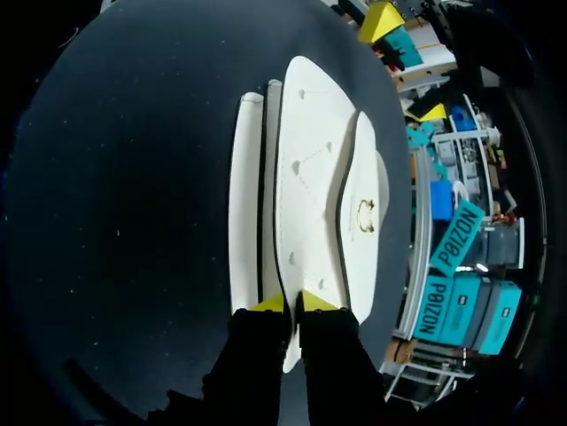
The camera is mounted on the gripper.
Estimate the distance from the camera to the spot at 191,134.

about 106 millimeters

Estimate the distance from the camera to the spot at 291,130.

about 94 millimeters

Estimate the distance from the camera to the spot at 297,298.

about 99 millimeters

